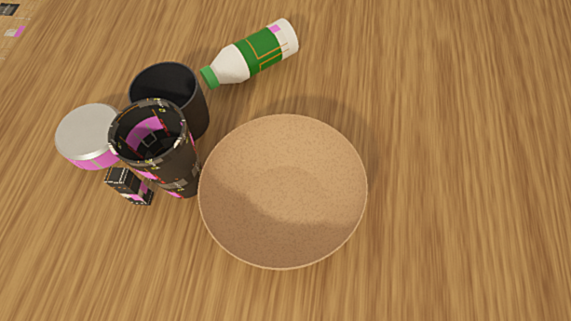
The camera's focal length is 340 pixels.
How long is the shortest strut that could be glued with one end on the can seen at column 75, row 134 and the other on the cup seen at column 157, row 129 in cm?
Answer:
Roughly 6.4 cm
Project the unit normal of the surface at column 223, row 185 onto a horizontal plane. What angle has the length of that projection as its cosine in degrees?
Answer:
Roughly 40 deg
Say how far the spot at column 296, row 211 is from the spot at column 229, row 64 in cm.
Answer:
Roughly 21.4 cm
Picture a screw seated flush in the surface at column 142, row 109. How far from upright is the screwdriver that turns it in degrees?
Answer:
Roughly 85 deg
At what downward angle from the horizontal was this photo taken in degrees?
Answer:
Roughly 61 deg
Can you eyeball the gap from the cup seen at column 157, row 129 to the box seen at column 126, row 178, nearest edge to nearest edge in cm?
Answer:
Roughly 0.9 cm
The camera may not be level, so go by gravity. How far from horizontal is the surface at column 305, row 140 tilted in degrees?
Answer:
Roughly 53 deg
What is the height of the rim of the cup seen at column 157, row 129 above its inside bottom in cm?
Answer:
Roughly 10.9 cm
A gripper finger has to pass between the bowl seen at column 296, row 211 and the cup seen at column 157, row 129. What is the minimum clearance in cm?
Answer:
Roughly 1.0 cm
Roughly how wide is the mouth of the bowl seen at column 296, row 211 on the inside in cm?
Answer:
Roughly 17.4 cm
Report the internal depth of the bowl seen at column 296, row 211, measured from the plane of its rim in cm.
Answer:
Roughly 5.5 cm
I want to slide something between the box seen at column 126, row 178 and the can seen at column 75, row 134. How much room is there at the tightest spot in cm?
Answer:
Roughly 5.2 cm
